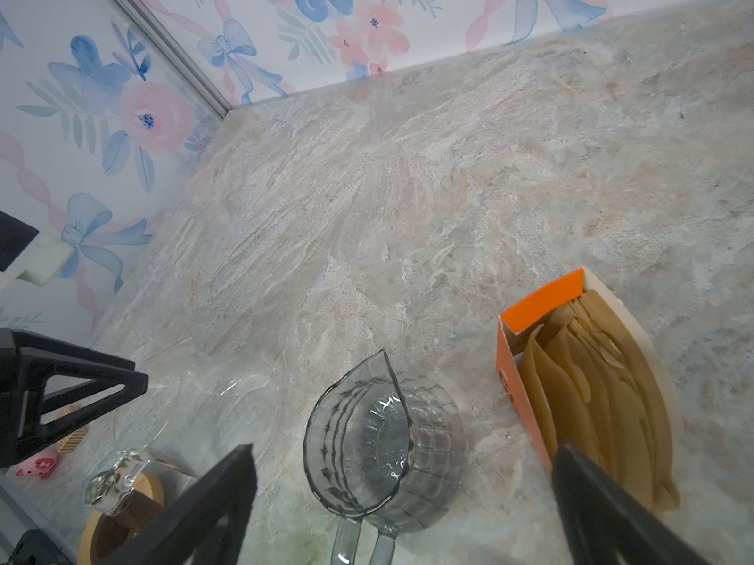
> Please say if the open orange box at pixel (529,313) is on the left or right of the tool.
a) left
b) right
b
